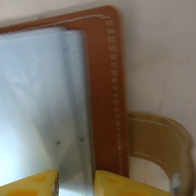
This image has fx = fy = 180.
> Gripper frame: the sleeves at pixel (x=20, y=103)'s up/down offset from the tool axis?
38 mm up.
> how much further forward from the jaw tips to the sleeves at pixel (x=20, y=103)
8 mm.
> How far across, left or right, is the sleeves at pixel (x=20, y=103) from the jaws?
26 mm left.
